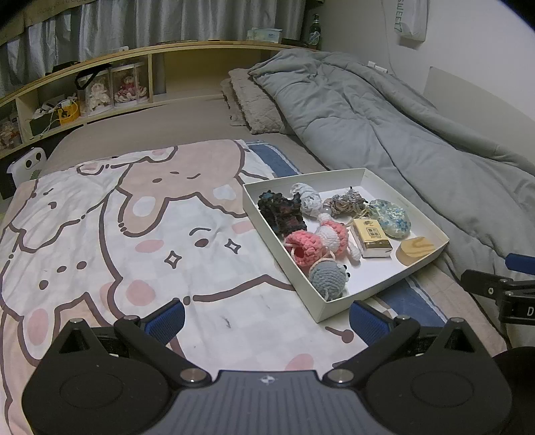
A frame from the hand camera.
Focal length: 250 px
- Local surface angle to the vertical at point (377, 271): 88 degrees
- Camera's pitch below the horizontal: 38 degrees
